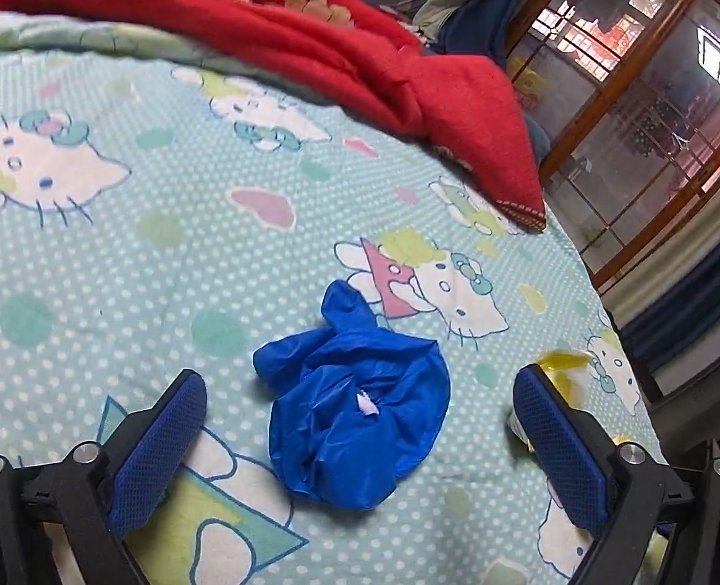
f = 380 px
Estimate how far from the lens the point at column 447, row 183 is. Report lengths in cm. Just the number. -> 33
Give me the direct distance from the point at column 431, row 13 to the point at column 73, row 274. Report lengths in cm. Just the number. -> 243
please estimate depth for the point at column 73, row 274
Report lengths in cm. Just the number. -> 11
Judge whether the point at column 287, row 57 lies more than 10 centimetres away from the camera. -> yes
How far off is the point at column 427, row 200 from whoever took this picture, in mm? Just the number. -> 285
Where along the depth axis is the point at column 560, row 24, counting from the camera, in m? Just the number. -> 1.79
